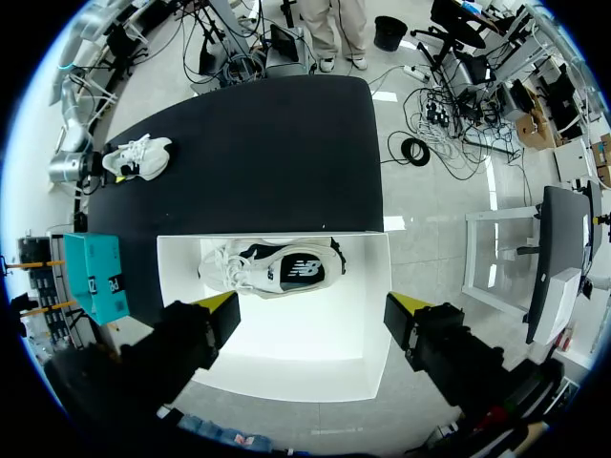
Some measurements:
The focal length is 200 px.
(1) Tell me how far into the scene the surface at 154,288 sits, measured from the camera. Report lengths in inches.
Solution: ~16.8 in.
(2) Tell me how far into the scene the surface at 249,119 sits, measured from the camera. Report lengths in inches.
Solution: ~16.3 in.
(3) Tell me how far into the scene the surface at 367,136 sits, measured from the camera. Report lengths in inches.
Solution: ~15.6 in.
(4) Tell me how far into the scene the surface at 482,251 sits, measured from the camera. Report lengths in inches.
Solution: ~42.1 in.
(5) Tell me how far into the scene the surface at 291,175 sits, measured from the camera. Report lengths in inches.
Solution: ~15.9 in.
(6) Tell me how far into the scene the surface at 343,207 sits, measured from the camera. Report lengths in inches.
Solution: ~15.5 in.
